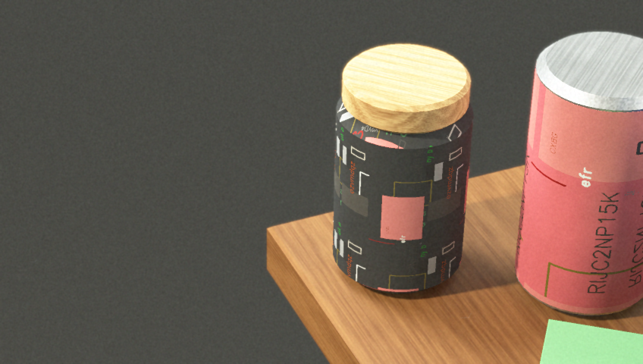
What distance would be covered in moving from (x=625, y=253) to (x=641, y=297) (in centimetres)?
3.7

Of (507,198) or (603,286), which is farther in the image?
(507,198)

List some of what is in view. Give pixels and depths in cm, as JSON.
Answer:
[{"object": "can", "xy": [584, 177], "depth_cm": 72.4}]

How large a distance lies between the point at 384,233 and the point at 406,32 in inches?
61.70

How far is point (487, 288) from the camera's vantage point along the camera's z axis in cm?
78.8

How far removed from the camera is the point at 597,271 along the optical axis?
75.1cm

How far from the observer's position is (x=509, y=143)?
2073 mm

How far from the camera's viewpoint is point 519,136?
82.13 inches

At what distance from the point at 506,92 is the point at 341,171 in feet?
4.728

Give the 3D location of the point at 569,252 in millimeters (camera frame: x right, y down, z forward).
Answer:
(114, 33, 749)

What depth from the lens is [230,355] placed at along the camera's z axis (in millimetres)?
1726

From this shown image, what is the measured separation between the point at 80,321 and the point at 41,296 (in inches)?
2.55

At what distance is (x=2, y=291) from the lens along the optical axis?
1808 mm

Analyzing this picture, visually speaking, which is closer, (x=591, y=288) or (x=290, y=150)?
(x=591, y=288)

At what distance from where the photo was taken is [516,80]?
86.65 inches

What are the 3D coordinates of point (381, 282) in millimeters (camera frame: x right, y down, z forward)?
(28, 48, 774)

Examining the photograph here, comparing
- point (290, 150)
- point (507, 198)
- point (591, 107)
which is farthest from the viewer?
point (290, 150)

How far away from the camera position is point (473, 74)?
2.212 meters
